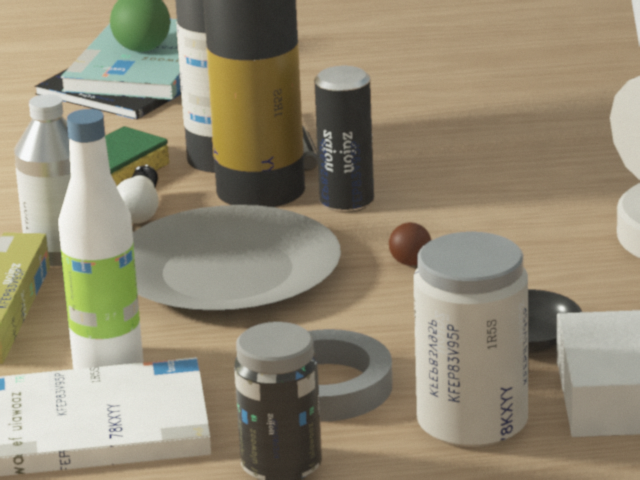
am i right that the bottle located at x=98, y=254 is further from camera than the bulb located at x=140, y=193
No

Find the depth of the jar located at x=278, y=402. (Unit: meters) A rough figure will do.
1.8

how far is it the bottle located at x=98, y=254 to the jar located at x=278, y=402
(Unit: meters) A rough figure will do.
0.2

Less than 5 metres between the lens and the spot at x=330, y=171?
Yes

